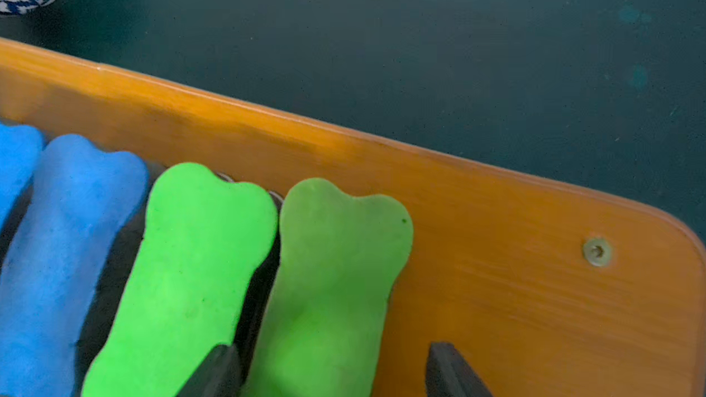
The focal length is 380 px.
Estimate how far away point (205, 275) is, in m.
0.106
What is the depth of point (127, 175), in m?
0.115
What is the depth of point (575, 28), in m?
0.273
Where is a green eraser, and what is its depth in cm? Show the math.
Location: (347, 238)
Edges: (261, 327), (378, 353)
Apparent size = √((378 − 261)² + (353 − 327)²) = 120 px
True size ≈ 2.9 cm
Distance = focal length × true size ÷ apparent size = 380 × 2.9 ÷ 120 = 9.2 cm
